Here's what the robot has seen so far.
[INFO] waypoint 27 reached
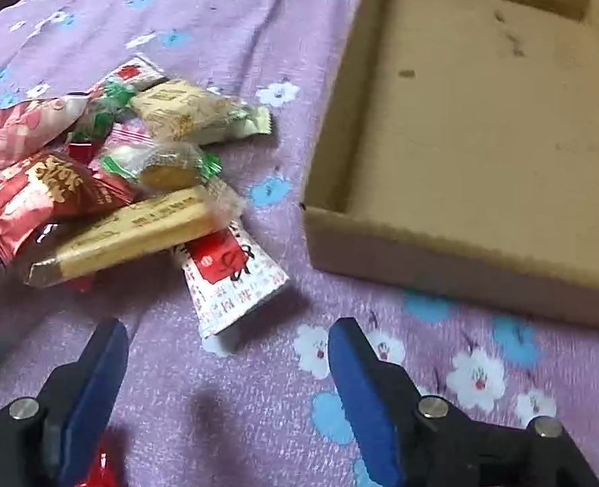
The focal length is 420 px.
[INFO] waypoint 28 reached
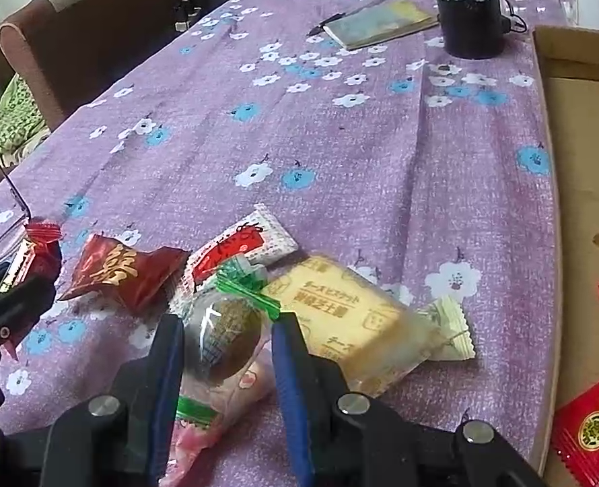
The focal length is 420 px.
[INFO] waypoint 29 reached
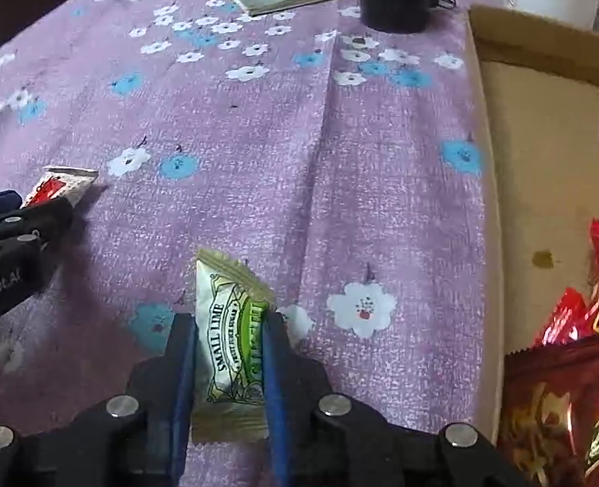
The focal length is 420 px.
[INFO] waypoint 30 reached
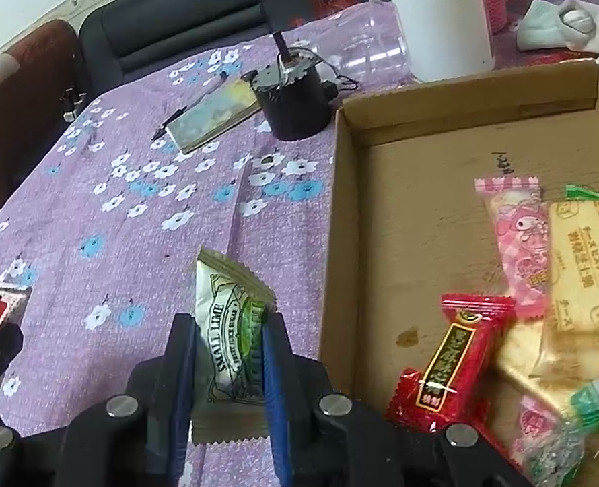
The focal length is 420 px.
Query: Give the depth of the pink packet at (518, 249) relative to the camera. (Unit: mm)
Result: 172mm
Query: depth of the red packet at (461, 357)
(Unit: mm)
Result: 145mm
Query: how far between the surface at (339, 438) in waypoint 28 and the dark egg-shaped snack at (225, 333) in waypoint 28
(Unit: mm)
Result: 50mm
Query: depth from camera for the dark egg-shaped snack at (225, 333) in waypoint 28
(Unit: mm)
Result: 115mm
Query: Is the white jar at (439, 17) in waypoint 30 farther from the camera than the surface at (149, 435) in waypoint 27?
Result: Yep
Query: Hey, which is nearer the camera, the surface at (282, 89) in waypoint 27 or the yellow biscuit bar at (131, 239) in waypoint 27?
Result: The yellow biscuit bar at (131, 239) in waypoint 27
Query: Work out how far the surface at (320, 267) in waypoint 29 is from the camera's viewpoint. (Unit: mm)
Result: 165mm
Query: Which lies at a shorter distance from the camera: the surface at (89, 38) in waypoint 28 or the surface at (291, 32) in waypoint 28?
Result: The surface at (291, 32) in waypoint 28
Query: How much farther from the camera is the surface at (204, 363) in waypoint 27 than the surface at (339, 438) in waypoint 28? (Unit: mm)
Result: 76mm
